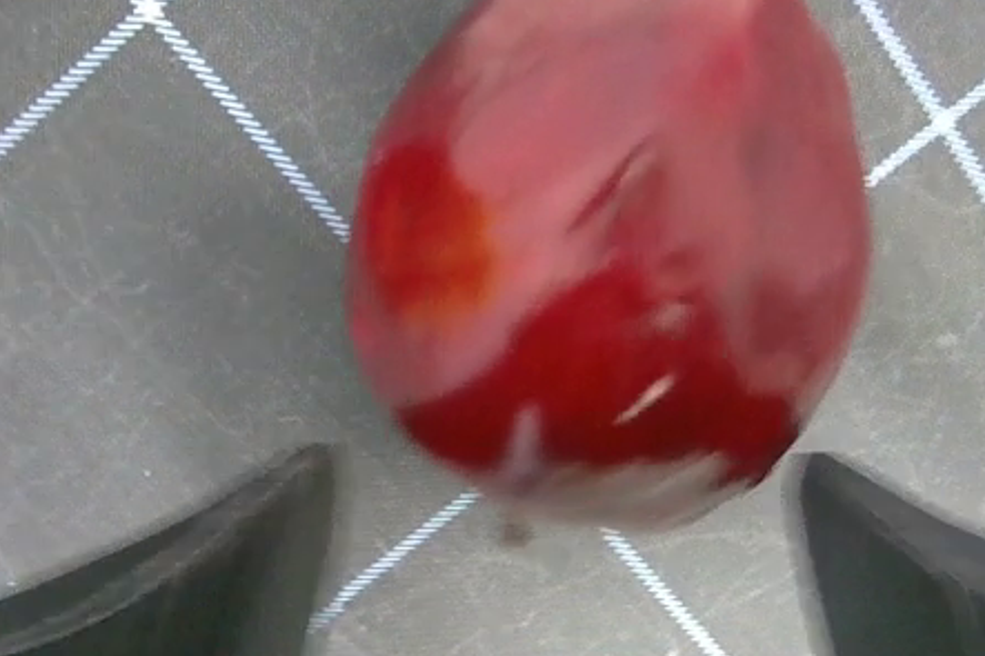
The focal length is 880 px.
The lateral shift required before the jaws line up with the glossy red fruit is 0.7 cm to the left.
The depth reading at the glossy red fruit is 11.8 cm.
